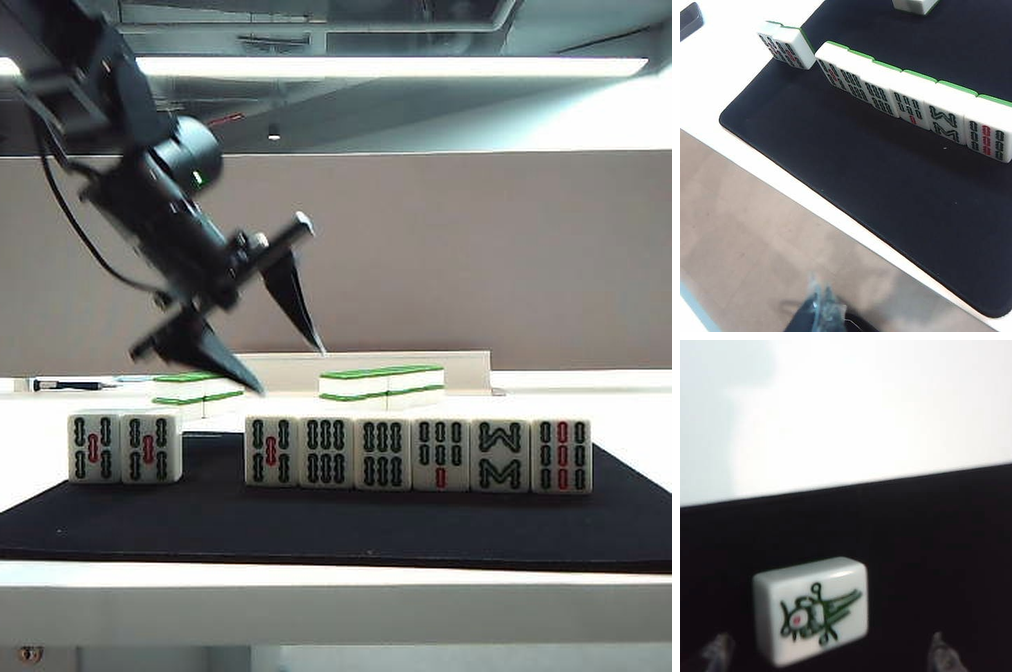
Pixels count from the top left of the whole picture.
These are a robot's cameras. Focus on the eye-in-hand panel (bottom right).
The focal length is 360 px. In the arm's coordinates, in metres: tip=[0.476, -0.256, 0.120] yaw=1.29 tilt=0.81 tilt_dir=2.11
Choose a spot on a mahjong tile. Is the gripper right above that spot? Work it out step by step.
Mahjong tile: pixel (812, 610)
Going straight down, the gripper lands at: (756, 610)
Offset right in the image ~ 0.020 m
Offset up in the image ~ -0.001 m
Image right, in the arm's axes = (cos(yaw), sin(yaw)) = (cos(1.29), sin(1.29)) = (0.277, 0.961)
Image up, in the arm's axes = (-sin(yaw), cos(yaw)) = (-0.961, 0.277)
Move = offset right * image right + offset up * image up = 0.020 * (0.277, 0.961) + (-0.001) * (-0.961, 0.277) = (0.007, 0.019) m
Target = tip + move = (0.476, -0.256) + (0.007, 0.019) = (0.483, -0.237) m
Length of the move = sqrt(0.007**2 + 0.019**2) = 0.02025 m
Lined up (within 0.02 m)? 0.02025 >= 0.02, so no
